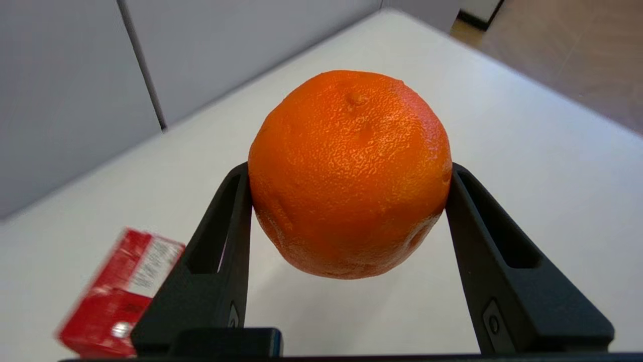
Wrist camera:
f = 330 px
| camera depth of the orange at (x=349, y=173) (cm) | 8.6 |
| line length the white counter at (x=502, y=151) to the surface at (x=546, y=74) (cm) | 176.2 |
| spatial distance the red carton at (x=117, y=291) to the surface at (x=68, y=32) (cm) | 16.5 |
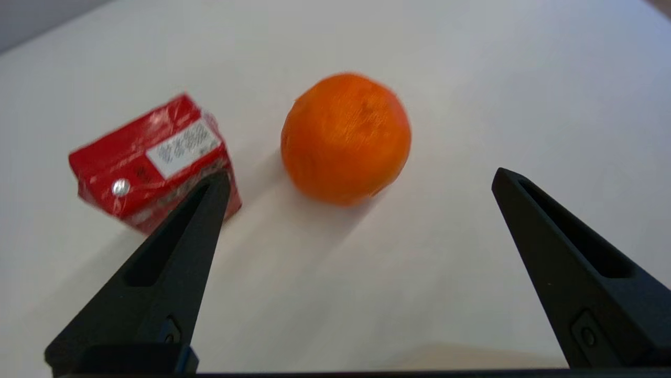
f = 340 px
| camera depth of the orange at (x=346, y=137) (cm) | 17.0 |
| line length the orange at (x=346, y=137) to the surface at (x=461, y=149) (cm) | 13.3 |
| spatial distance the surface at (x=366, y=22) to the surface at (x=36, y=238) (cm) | 27.8 |
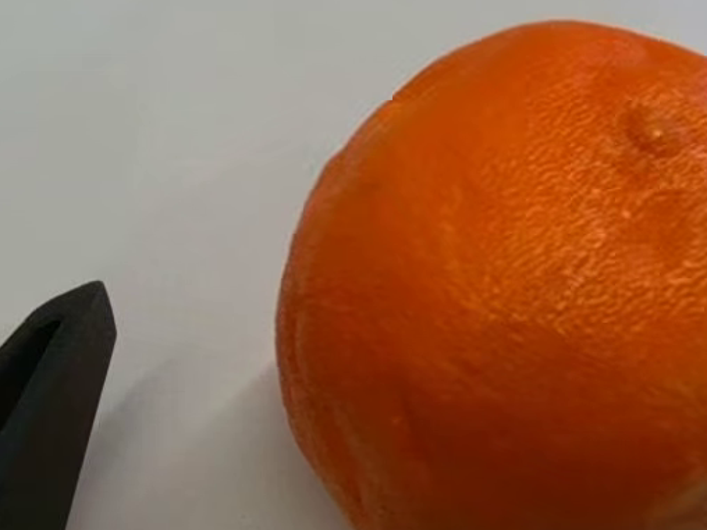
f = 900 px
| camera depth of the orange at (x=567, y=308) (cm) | 8.4 |
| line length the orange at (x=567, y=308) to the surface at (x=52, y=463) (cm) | 5.6 |
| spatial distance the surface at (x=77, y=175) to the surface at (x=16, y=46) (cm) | 3.7 |
